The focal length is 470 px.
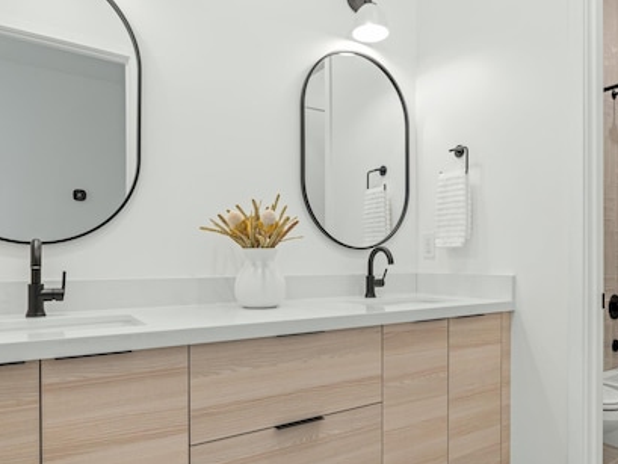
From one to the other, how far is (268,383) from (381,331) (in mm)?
391

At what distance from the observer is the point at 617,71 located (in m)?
2.87

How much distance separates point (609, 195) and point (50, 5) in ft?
9.72

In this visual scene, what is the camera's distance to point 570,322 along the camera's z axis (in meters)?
1.54

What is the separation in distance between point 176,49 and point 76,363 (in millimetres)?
1194

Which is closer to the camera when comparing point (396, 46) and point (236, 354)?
point (236, 354)

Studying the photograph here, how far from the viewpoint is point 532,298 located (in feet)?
5.53

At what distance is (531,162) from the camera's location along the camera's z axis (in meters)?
1.72

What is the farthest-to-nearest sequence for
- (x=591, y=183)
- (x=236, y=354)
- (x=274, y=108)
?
(x=274, y=108) → (x=591, y=183) → (x=236, y=354)

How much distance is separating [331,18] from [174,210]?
1.12 m

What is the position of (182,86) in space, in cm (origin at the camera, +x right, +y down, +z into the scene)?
(-45, -52, 179)

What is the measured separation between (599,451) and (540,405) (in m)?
0.23

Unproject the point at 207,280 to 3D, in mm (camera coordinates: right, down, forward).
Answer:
(-364, 182, 1778)

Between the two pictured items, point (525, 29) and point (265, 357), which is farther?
point (525, 29)

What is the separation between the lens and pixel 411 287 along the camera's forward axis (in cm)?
224

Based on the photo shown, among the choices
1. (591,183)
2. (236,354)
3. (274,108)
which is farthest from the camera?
(274,108)

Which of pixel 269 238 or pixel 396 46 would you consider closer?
pixel 269 238

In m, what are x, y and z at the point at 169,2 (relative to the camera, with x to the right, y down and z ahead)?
(-0.48, -0.81, 1.79)

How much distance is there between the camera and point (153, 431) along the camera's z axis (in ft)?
3.59

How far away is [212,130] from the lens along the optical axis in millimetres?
1832

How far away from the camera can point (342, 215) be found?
2099 millimetres

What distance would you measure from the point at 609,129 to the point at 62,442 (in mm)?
3208

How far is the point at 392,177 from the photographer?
2.24 meters
